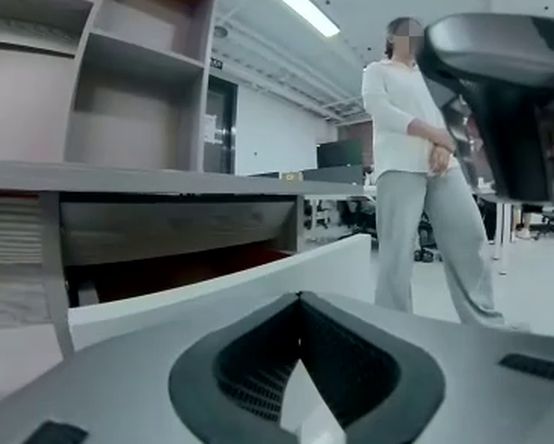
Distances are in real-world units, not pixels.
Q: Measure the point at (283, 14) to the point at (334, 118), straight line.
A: 2.7m
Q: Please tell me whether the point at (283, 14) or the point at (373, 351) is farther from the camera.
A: the point at (283, 14)
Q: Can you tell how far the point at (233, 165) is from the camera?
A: 3.3m
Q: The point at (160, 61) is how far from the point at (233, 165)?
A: 3.0m
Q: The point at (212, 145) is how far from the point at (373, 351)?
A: 3.3m
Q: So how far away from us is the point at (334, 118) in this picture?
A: 4.3m
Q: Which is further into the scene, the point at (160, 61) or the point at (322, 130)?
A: the point at (322, 130)
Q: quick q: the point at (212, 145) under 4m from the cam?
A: yes
